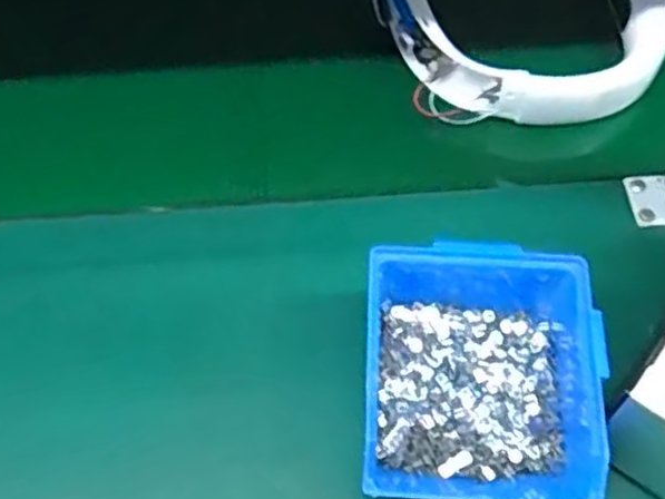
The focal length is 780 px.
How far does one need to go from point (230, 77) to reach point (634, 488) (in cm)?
42.0

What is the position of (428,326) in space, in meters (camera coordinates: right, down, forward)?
(0.059, 0.048, 0.476)

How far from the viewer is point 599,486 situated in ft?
1.26

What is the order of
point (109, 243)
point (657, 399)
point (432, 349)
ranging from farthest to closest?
point (109, 243), point (432, 349), point (657, 399)

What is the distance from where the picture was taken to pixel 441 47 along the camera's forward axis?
0.59m

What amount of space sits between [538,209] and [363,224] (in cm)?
12.2

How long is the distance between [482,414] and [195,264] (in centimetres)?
20.5

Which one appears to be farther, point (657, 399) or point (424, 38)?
point (424, 38)

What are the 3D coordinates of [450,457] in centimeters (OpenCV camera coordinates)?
(6.5, 11.4, 42.5)

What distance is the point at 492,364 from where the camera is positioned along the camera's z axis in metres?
0.47

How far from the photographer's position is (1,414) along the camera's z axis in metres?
0.47

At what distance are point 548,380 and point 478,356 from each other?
4.3cm

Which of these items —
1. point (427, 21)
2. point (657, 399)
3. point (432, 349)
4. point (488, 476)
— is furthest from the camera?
point (427, 21)

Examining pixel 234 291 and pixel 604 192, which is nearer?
pixel 234 291

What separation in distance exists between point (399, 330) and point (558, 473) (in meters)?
0.12

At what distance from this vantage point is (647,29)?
1.950ft

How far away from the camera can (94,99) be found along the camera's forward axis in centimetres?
63.3

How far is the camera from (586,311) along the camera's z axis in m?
0.43

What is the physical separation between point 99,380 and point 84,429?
3.1cm

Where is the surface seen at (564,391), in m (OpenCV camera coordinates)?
(0.137, 0.084, 0.456)

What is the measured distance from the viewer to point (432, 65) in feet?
1.98

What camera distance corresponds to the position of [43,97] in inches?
24.95

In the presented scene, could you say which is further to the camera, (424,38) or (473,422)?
(424,38)
